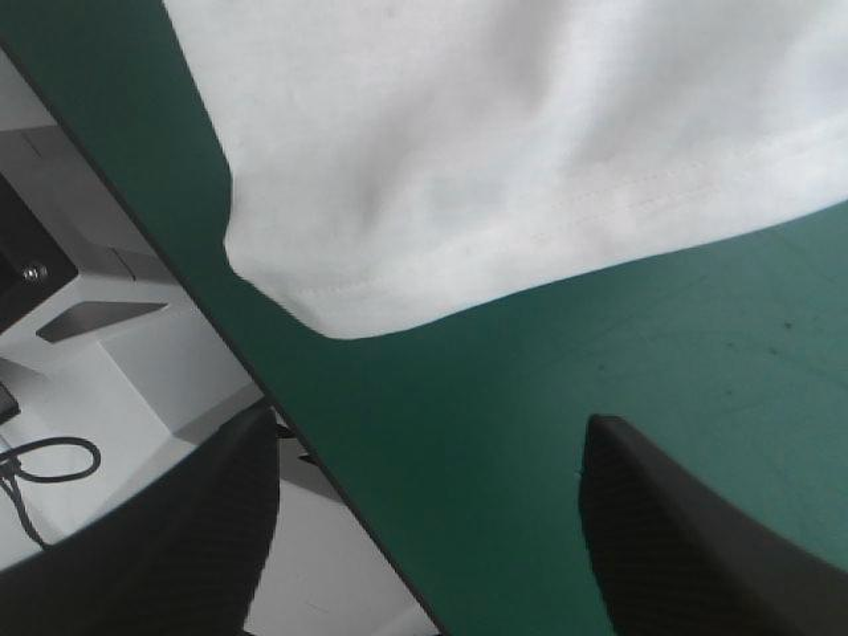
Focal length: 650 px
Input: With 10cm more along my pointing direction, would I still be short of the T-shirt at (437, 158)?
a: No b: Yes
Output: a: No
Input: Which horizontal and vertical shift centers the end effector on the T-shirt at (437, 158)?
a: right 0cm, then up 4cm b: right 0cm, then down 4cm
Output: a: right 0cm, then up 4cm
